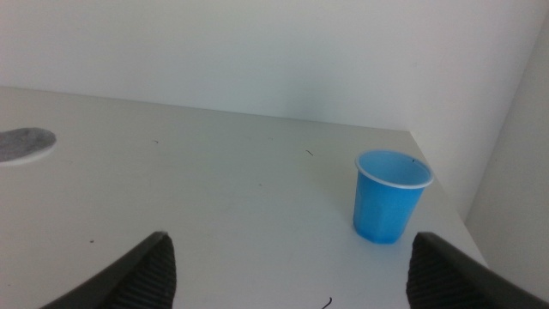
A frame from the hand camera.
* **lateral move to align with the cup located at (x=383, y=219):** Right: 9 cm.
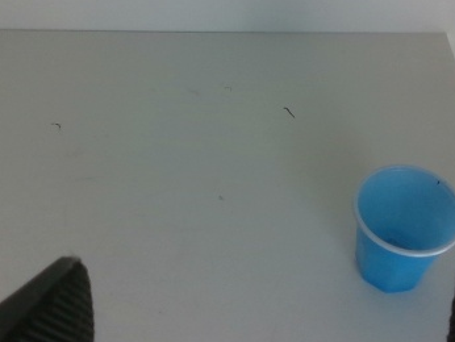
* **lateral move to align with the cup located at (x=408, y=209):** Right: 11 cm.
